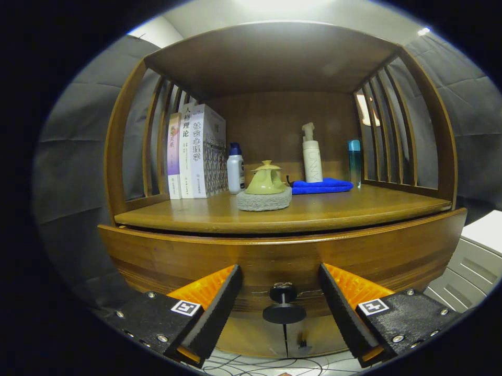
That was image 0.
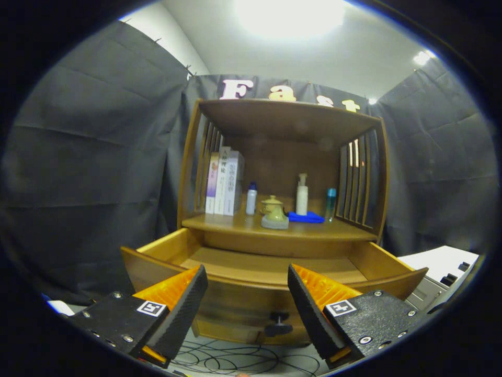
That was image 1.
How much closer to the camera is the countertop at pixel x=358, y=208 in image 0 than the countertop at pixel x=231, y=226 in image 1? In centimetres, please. 25.6 cm
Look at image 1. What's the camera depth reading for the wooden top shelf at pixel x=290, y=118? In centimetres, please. About 47.8 cm
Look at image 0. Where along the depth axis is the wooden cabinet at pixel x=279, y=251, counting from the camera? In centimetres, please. About 13.7 cm
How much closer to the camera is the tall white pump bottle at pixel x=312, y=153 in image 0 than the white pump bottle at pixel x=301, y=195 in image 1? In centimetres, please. 23.6 cm
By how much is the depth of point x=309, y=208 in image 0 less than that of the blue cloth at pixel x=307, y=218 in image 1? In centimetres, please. 34.7 cm
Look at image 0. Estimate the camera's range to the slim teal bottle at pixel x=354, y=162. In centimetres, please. About 38.2 cm
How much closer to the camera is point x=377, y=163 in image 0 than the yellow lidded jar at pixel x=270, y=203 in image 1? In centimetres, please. 25.6 cm
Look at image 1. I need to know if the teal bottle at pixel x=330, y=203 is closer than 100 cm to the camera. Yes
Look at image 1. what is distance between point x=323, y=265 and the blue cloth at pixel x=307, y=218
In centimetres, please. About 19.4 cm
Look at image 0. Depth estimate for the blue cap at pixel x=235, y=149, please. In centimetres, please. About 40.4 cm
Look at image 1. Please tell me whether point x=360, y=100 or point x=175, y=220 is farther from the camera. Point x=360, y=100
